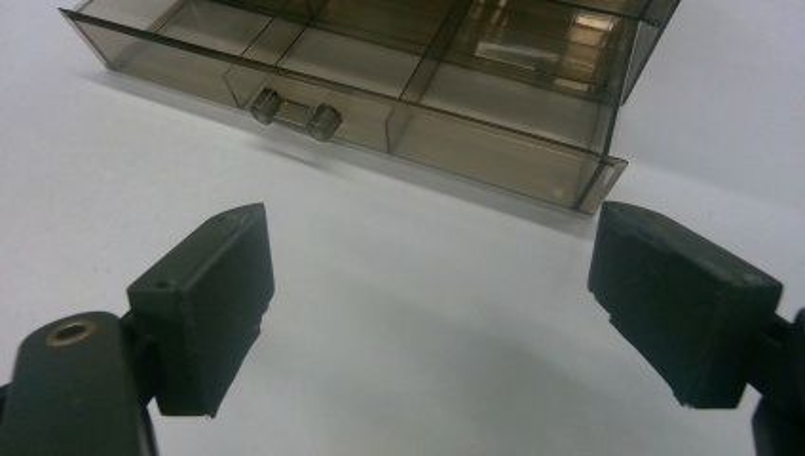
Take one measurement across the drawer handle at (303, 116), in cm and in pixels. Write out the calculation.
True size ≈ 3.3 cm
Edge pixels: (255, 101), (337, 127)
Size in the image = √((337 - 255)² + (127 - 101)²) = 86 px
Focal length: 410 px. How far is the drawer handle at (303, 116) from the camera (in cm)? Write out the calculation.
Distance = focal length · true size / size in the image = 410 · 3.3 / 86 = 15.7 cm
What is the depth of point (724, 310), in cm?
6.5
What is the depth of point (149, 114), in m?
0.180
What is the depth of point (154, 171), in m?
0.164
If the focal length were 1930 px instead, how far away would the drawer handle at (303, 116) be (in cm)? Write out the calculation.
Distance = focal length · true size / size in the image = 1930 · 3.3 / 86 = 74.1 cm
